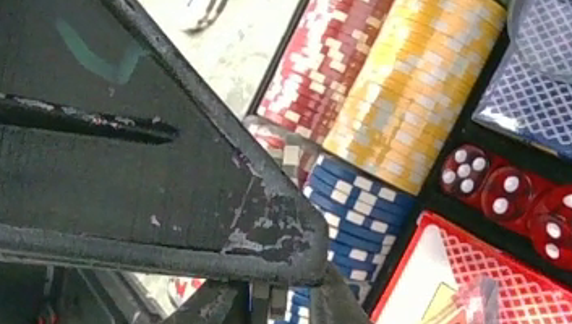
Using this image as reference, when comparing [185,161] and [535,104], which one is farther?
[535,104]

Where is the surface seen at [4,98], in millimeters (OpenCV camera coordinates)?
(-47, -11, 118)

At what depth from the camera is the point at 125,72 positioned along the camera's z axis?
12.6cm

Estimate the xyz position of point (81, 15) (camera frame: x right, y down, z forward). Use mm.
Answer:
(-36, -26, 127)

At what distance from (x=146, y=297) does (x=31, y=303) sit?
87 mm

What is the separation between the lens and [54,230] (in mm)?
117

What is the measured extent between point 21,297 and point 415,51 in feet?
0.967

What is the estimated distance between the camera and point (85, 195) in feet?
0.399

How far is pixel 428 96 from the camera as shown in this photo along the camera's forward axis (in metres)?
0.226

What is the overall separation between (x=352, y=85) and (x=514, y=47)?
64 mm

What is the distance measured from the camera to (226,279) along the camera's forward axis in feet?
0.412

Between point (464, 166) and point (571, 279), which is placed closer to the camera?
point (571, 279)

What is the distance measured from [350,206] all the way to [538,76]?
0.070 metres

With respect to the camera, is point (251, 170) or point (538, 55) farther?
point (538, 55)

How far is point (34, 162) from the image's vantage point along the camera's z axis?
0.398ft

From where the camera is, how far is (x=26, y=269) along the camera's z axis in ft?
1.360

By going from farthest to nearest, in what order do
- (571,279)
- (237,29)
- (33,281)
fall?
(33,281) > (237,29) > (571,279)

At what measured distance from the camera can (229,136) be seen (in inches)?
4.97

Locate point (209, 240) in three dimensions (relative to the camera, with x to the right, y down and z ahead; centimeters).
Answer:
(-1.3, 1.4, 12.3)

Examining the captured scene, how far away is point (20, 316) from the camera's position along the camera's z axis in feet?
1.363

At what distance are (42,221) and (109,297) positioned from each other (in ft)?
0.952

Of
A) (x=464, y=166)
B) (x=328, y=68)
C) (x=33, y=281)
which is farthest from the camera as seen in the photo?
(x=33, y=281)
